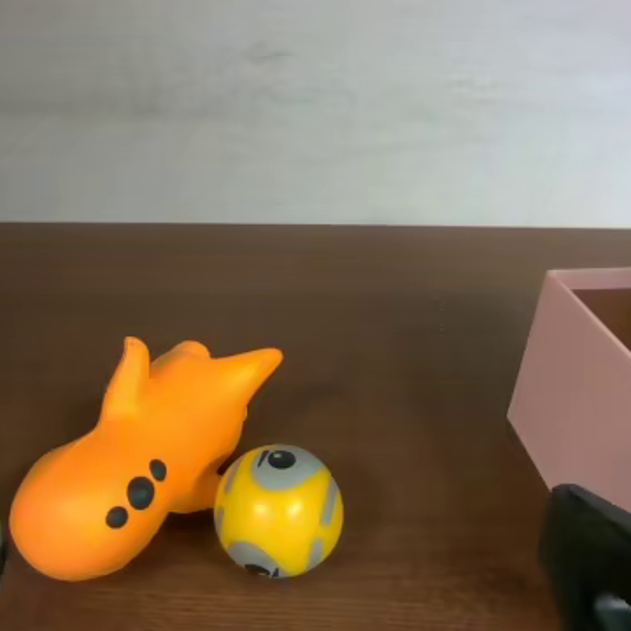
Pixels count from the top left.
To drag the orange toy at 132,474 away from the yellow ball at 277,509, should I pull it rightward in the picture?

No.

From which side of the photo should a sideways-moving cover start so that the orange toy at 132,474 stays visible longer than the yellow ball at 277,509, left or right?

Right.

